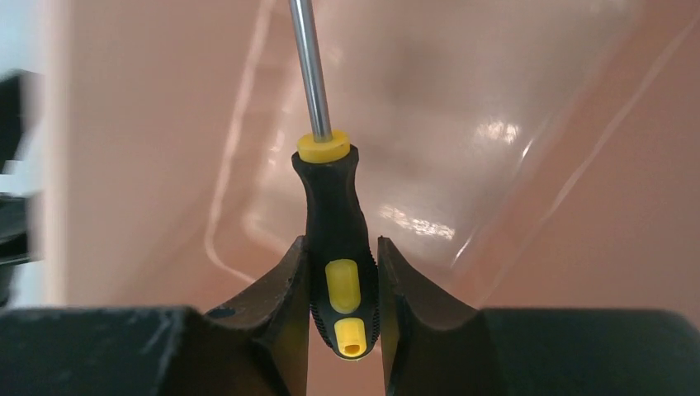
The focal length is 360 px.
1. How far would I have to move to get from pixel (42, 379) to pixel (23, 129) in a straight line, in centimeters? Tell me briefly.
Straight-line distance, pixel (42, 379) to pixel (23, 129): 31.4 cm.
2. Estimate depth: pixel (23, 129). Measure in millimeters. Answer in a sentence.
Looking through the camera, pixel (23, 129) is about 255 mm away.
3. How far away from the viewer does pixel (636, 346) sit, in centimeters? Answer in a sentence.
Pixel (636, 346) has a depth from the camera of 3.2 cm.
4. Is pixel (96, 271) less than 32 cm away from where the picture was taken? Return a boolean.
true
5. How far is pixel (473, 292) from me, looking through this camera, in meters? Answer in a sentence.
From the lens, pixel (473, 292) is about 0.258 m away.
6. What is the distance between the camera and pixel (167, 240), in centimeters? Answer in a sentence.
In camera coordinates, pixel (167, 240) has a depth of 21.1 cm.
